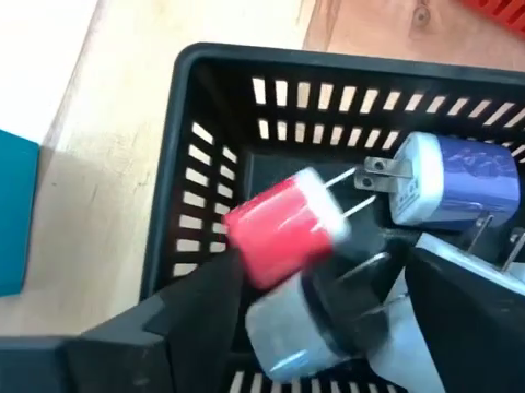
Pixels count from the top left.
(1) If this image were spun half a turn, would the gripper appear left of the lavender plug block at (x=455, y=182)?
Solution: No.
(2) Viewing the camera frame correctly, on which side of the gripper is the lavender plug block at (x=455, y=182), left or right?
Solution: Right.
